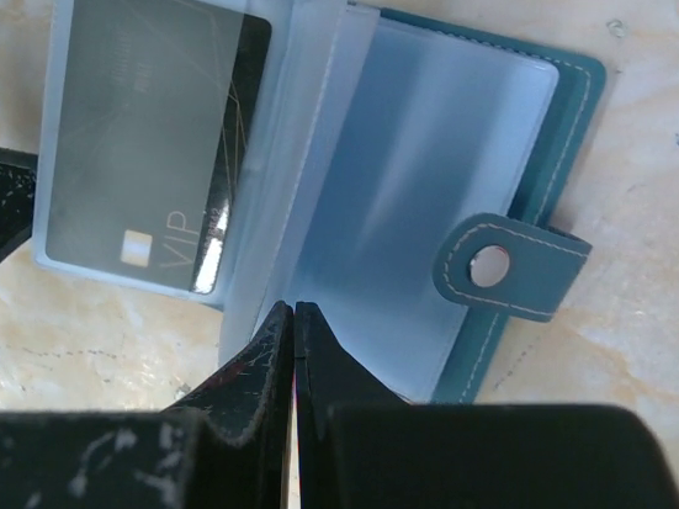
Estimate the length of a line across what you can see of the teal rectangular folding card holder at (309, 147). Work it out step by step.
Real size ≈ 15.2 cm
Edge pixels: (43, 126), (576, 238)
Size in the image = sqrt((576 - 43)^2 + (238 - 126)^2) = 545 px
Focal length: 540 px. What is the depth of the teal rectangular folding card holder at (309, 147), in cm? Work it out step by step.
Distance = focal length * real size / size in the image = 540 * 15.2 / 545 = 15.1 cm
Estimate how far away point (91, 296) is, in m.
0.204
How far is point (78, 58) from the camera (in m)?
0.148
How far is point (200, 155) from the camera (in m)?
0.157
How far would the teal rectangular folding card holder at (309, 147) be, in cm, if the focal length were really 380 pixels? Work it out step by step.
Distance = focal length * real size / size in the image = 380 * 15.2 / 545 = 10.6 cm
